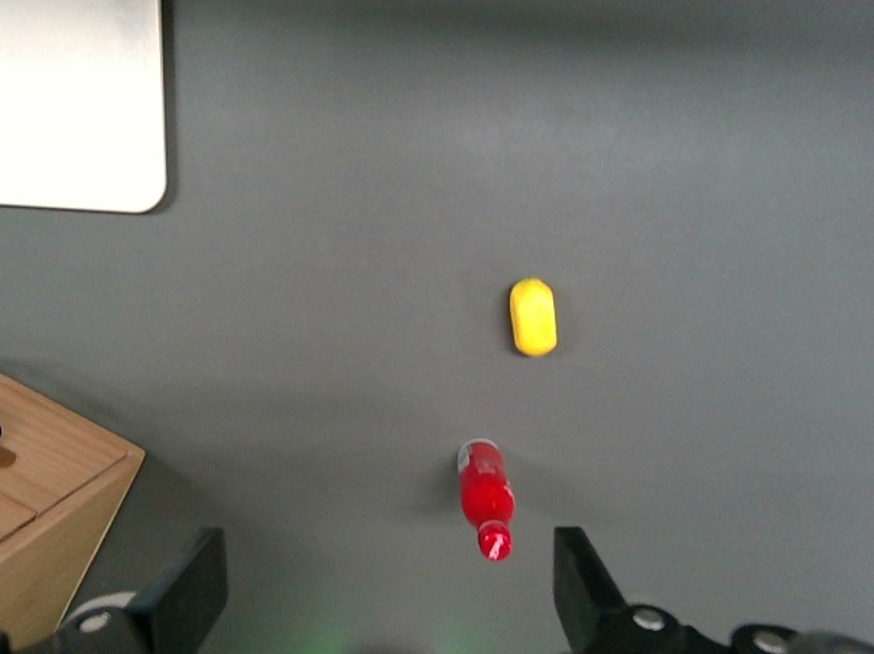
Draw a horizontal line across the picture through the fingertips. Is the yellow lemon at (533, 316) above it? yes
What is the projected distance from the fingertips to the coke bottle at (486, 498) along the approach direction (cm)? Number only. 35
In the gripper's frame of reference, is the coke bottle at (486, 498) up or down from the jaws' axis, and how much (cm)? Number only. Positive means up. -14
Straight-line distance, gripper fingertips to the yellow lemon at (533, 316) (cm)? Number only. 45
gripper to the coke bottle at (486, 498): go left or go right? right
